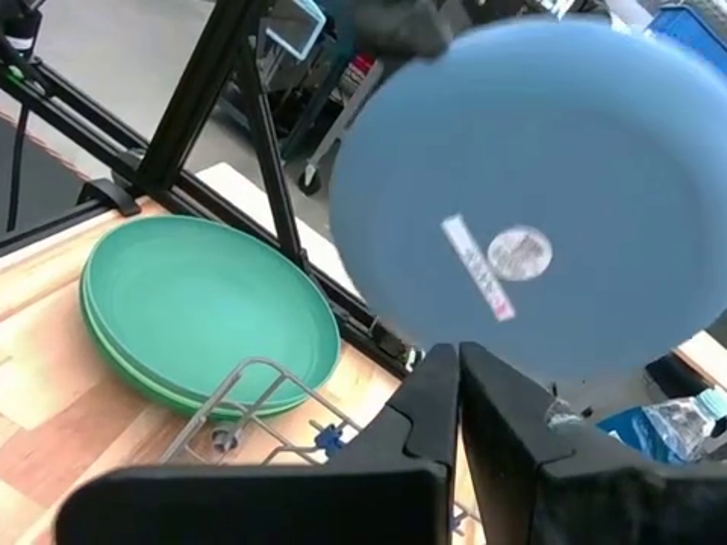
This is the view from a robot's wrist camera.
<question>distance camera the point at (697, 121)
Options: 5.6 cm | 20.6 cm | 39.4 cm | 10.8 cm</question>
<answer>20.6 cm</answer>
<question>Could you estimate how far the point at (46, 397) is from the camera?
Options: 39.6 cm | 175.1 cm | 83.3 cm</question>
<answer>39.6 cm</answer>
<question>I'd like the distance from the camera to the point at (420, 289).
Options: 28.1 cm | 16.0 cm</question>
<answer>28.1 cm</answer>
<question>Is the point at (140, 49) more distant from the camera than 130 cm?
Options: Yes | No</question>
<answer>Yes</answer>
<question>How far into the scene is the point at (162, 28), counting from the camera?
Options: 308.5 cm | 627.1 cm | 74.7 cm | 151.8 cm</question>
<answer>308.5 cm</answer>
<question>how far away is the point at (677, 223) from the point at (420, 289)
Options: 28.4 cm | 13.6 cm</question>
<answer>13.6 cm</answer>
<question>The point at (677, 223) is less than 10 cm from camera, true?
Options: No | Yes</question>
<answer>No</answer>
